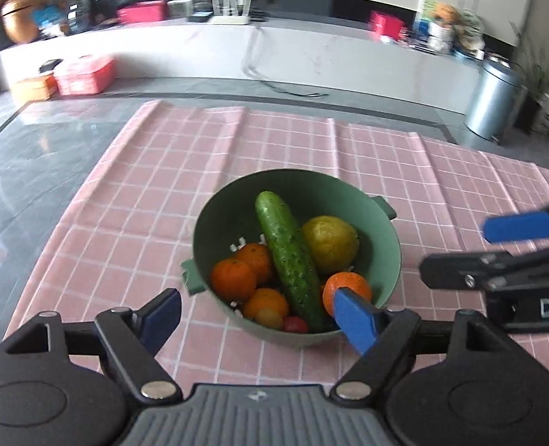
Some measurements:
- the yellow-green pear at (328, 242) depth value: 34 centimeters
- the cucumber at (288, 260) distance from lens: 32 centimeters
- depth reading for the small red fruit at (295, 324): 30 centimeters
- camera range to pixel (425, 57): 147 centimeters
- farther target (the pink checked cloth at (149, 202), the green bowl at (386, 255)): The pink checked cloth
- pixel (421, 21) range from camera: 151 centimeters
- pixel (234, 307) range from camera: 31 centimeters
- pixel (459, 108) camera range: 165 centimeters
